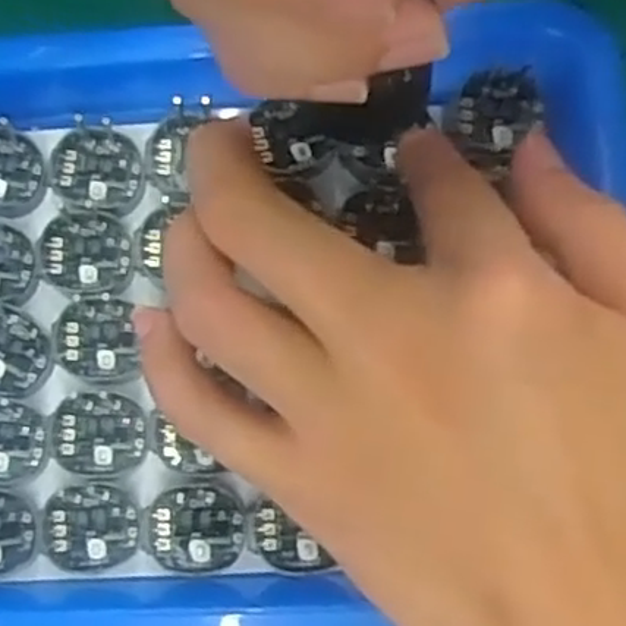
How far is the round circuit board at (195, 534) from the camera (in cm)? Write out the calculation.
Edge pixels: (146, 528), (245, 528)
True size: about 2.8 cm
Apparent size = 245 - 146 = 99 px
Focal length: about 960 px
Distance = focal length * true size / apparent size = 960 * 2.8 / 99 = 27.2 cm
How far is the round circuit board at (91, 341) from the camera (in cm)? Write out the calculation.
Edge pixels: (97, 298), (98, 384)
True size: about 2.5 cm
Apparent size = sqrt((98 - 97)^2 + (384 - 298)^2) = 86 px
Distance = focal length * true size / apparent size = 960 * 2.5 / 86 = 27.9 cm
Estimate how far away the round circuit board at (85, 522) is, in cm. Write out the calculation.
Edge pixels: (42, 527), (140, 527)
True size: about 2.7 cm
Apparent size = 140 - 42 = 98 px
Distance = focal length * true size / apparent size = 960 * 2.7 / 98 = 26.4 cm
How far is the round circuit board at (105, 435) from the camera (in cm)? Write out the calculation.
Edge pixels: (51, 435), (147, 435)
True size: about 2.7 cm
Apparent size = 147 - 51 = 96 px
Distance = focal length * true size / apparent size = 960 * 2.7 / 96 = 27.0 cm
